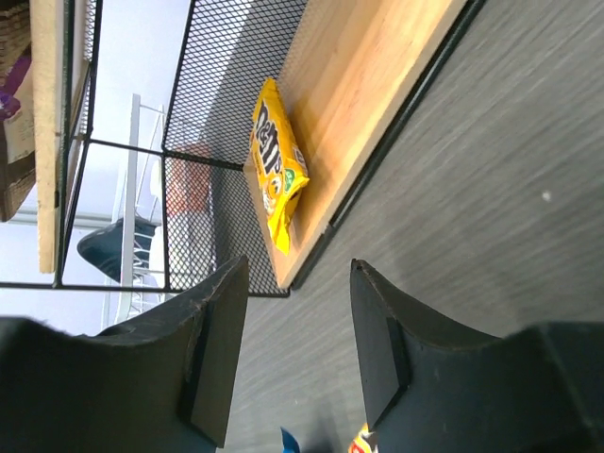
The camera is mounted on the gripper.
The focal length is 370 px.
the yellow candy bag near (281,172) horizontal side vs hand	Left.
camera-to-yellow candy bag near (281,172) distance	245 millimetres.
